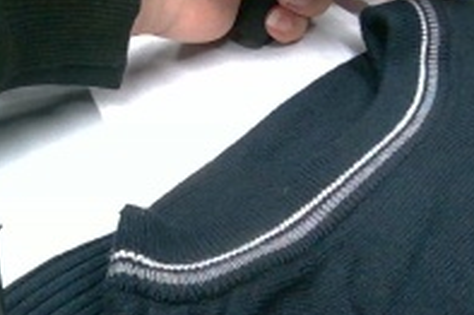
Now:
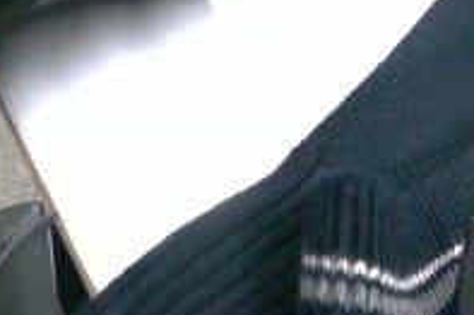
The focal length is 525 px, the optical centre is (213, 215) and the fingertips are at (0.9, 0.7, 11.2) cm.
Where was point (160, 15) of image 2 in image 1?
[66, 124]
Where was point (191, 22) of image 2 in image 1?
[86, 128]
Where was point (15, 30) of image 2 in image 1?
out of view
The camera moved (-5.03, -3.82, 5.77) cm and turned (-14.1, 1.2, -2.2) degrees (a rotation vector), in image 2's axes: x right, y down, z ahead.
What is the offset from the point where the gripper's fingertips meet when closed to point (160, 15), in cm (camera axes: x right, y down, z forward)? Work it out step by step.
Same point in image 1: (66, 124)
Lens distortion: small
Without the rotation = (66, 124) rotated by (14.1, -1.2, 2.2) degrees = (48, -26)
Parallax in x = 48 - 160 = -112 px
Pixels from centre = 48 - 213 = -165 px
Depth = (focal length * move right - pixels from centre * move ahead) / parallax = (525 * (-5.03) - (-165) * 5.77) / (-112) = (-2640.75 - (-952.05)) / (-112) = -1688.7 / (-112) = 15.1 cm
Right of the camera = (x - centre x) * depth / focal length = (160 - 213) * 15.1 / 525 = -1.5 cm
Down from the camera = (y - centre y) * depth / focal length = (15 - 215) * 15.1 / 525 = -5.8 cm
Offset = (right, down, depth) - fingertips = (-1.5, -5.8, 15.1) - (0.9, 0.7, 11.2) = (-2.4, -6.5, 3.9) cm
Between the fingers? no
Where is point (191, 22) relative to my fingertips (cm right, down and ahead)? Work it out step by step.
Same point in image 1: (86, 128)
Lens distortion: small
Without the rotation = (86, 128) rotated by (14.1, -1.2, 2.2) degrees = (70, -20)
Parallax in x = 70 - 191 = -121 px
Pixels from centre = 70 - 213 = -143 px
Depth = (focal length * move right - pixels from centre * move ahead) / parallax = (525 * (-5.03) - (-143) * 5.77) / (-121) = (-2640.75 - (-825.11)) / (-121) = -1815.64 / (-121) = 15.0 cm
Right of the camera = (x - centre x) * depth / focal length = (191 - 213) * 15.0 / 525 = -0.6 cm
Down from the camera = (y - centre y) * depth / focal length = (22 - 215) * 15.0 / 525 = -5.5 cm
Offset = (right, down, depth) - fingertips = (-0.6, -5.5, 15.0) - (0.9, 0.7, 11.2) = (-1.5, -6.2, 3.8) cm
Between the fingers? no
